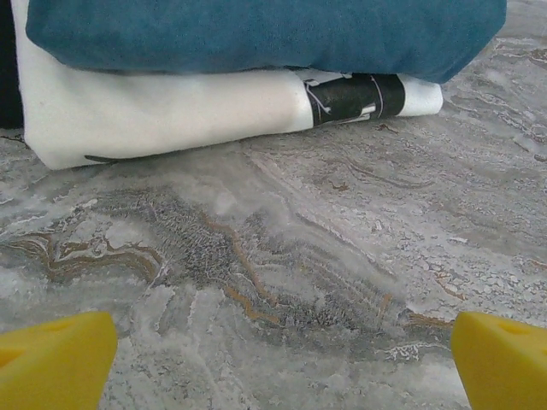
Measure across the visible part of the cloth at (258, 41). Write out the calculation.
Physical size ≈ 22.0 cm
Endpoints: (32, 41), (488, 41)
Size in the image = 488 − 32 = 456 px
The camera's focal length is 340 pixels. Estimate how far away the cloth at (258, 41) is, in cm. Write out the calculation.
Depth = focal length × physical size ÷ size in the image = 340 × 22.0 ÷ 456 = 16.4 cm
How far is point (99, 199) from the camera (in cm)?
18.3
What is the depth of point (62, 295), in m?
0.150
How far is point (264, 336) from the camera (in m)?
0.142
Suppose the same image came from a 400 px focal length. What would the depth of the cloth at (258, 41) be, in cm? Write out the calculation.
Depth = focal length × physical size ÷ size in the image = 400 × 22.0 ÷ 456 = 19.3 cm
